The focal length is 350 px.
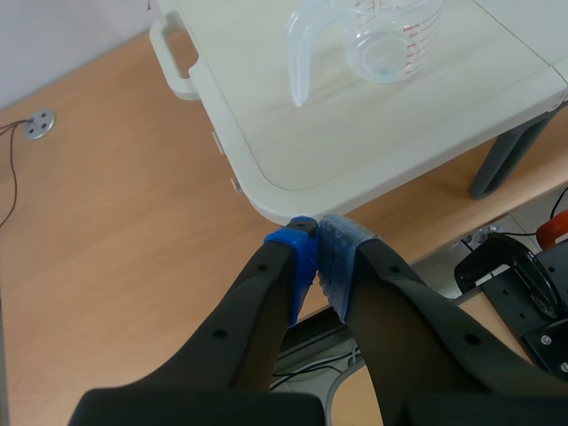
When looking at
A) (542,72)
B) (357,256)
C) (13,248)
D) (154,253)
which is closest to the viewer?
(357,256)

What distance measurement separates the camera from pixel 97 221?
602 mm

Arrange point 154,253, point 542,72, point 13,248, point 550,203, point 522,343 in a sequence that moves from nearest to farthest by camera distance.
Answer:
point 542,72 → point 522,343 → point 154,253 → point 13,248 → point 550,203

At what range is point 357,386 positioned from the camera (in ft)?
1.384

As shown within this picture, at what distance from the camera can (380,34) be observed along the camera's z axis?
260mm

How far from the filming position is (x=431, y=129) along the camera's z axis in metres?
0.286

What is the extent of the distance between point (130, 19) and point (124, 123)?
250mm

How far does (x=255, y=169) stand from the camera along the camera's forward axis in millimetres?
303

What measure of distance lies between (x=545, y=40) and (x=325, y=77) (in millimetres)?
187

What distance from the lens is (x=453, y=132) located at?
28.1cm

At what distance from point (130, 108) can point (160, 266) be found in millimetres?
338

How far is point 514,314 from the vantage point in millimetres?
405

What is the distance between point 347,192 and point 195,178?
0.371 metres

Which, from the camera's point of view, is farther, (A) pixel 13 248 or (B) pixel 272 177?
(A) pixel 13 248

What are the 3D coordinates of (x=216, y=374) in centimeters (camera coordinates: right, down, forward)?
(-1.2, 2.7, 6.0)

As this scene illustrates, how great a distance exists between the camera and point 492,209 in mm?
467

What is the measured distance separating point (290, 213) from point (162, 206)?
0.365 meters

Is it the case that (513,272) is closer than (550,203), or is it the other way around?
(513,272)

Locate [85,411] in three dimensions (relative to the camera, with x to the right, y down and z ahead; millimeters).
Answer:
(-26, 25, 44)

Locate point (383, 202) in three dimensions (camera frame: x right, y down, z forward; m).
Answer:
(0.139, -0.024, 0.503)

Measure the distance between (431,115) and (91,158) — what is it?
0.612m

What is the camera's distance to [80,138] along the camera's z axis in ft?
2.230

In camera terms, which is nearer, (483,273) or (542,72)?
(542,72)
